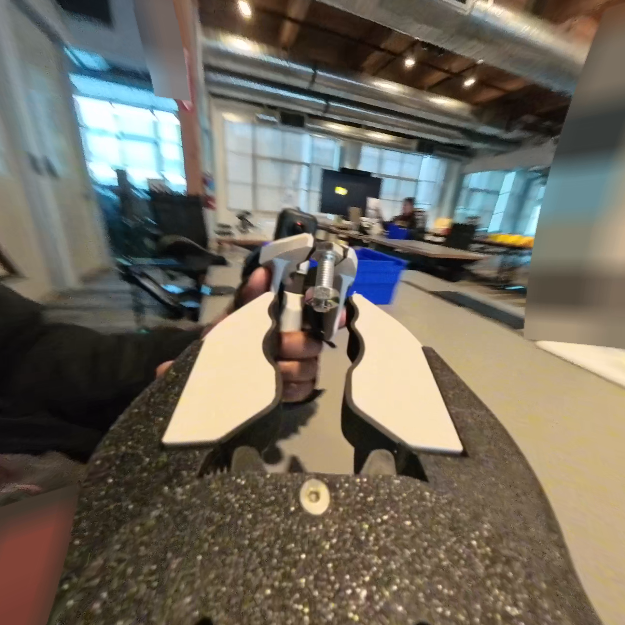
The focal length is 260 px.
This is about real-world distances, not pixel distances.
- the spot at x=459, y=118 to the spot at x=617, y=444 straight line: 243.0 inches.
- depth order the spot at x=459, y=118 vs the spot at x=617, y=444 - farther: The spot at x=459, y=118.
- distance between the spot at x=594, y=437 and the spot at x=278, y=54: 198.9 inches.
